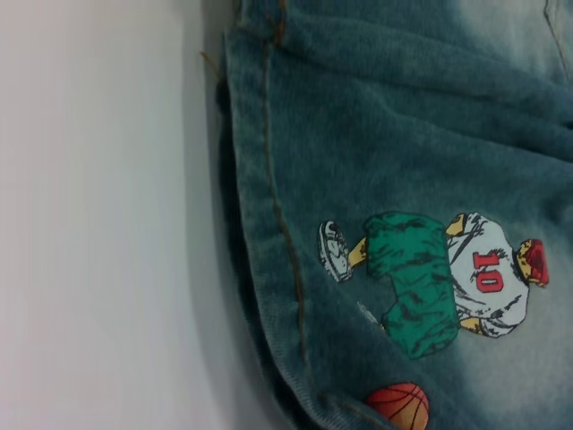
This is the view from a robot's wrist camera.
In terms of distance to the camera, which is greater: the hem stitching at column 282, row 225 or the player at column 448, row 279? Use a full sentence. From the camera's viewpoint, the farther of the hem stitching at column 282, row 225 and the player at column 448, row 279 is the player.
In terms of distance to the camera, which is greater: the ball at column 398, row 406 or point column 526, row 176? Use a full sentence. From the camera's viewpoint, the farther of the ball at column 398, row 406 and point column 526, row 176 is point column 526, row 176.
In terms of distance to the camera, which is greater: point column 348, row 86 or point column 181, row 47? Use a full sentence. From the camera's viewpoint, the farther of point column 348, row 86 and point column 181, row 47 is point column 348, row 86.
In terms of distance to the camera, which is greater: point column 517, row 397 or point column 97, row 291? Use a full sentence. From the camera's viewpoint, the farther of point column 517, row 397 and point column 97, row 291 is point column 517, row 397.
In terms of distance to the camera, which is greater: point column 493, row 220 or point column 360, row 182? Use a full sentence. From the camera's viewpoint, the farther of point column 493, row 220 and point column 360, row 182 is point column 493, row 220.
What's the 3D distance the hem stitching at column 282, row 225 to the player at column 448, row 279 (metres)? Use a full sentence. The distance from the hem stitching at column 282, row 225 to the player at column 448, row 279 is 0.096 m.
